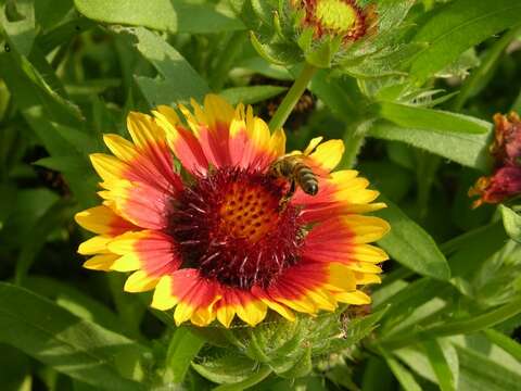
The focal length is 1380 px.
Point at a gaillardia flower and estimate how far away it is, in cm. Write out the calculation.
Location: (230, 218)
Edges: (102, 186), (386, 257)
Apparent size = √((386 − 102)² + (257 − 186)²) = 293 px
Physical size ≈ 6.5 cm
Distance = focal length × physical size / apparent size = 1380 × 6.5 / 293 = 30.6 cm
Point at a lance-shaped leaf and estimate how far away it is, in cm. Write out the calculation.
Location: (167, 70)
Edges: (123, 27), (200, 100)
Apparent size = √((200 − 123)² + (100 − 27)²) = 106 px
Physical size ≈ 2.6 cm
Distance = focal length × physical size / apparent size = 1380 × 2.6 / 106 = 33.8 cm
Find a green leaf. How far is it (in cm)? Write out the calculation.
Location: (439, 142)
Edges: (371, 126), (488, 154)
Apparent size = √((488 − 371)² + (154 − 126)²) = 120 px
Physical size ≈ 3.0 cm
Distance = focal length × physical size / apparent size = 1380 × 3.0 / 120 = 34.5 cm
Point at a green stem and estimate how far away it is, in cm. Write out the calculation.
Location: (292, 97)
Edges: (271, 129), (312, 65)
Apparent size = √((312 − 271)² + (129 − 65)²) = 76 px
Physical size ≈ 1.7 cm
Distance = focal length × physical size / apparent size = 1380 × 1.7 / 76 = 30.9 cm
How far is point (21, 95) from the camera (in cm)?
34.4
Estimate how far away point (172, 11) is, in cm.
33.2
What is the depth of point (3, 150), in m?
0.399
